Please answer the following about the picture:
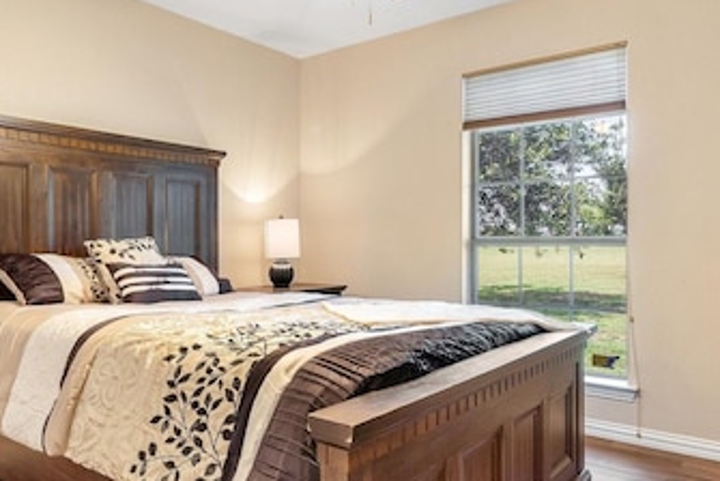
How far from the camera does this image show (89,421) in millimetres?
1743

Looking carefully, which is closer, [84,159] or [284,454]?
[284,454]

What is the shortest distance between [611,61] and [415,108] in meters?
1.20

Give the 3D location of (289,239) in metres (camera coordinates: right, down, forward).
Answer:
(-0.52, -0.01, 4.15)

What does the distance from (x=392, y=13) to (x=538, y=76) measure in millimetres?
999

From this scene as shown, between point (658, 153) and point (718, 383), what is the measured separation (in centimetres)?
119

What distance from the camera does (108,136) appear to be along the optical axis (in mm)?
3190

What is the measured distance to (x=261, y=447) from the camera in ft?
4.46

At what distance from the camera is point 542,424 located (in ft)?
7.25

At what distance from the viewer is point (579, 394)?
2.59 m

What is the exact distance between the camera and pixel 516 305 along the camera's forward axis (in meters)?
3.96

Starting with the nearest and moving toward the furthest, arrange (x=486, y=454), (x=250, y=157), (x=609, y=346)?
(x=486, y=454) < (x=609, y=346) < (x=250, y=157)

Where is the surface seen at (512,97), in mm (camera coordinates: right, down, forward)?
(913, -892, 3892)

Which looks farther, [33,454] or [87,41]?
[87,41]

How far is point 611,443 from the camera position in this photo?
11.4 ft

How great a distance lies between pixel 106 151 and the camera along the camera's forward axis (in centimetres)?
321

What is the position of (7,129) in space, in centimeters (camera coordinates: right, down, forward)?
(-174, -55, 272)

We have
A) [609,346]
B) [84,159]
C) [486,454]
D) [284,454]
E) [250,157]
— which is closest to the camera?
[284,454]

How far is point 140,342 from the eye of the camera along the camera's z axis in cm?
175

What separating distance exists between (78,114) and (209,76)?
1.09m

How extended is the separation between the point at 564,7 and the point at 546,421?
251 centimetres

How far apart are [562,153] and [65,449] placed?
3.16m
